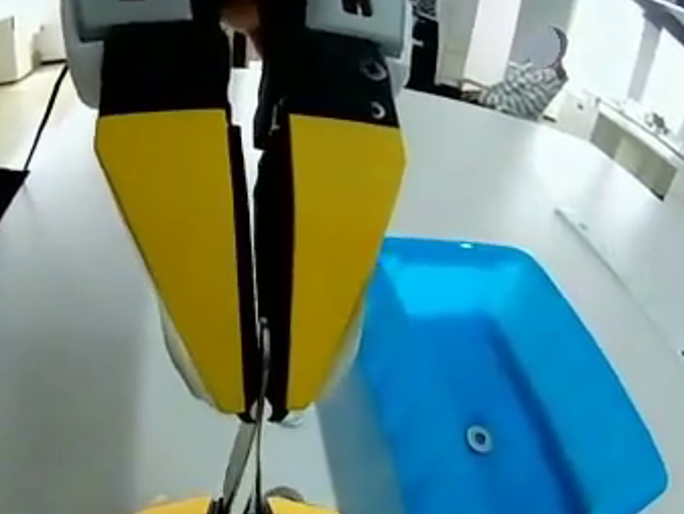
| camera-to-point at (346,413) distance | 0.193 m |
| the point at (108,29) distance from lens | 0.062 m |
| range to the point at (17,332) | 0.176 m |
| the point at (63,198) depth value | 0.284 m |
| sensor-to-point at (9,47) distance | 2.649 m |
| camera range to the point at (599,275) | 0.387 m |
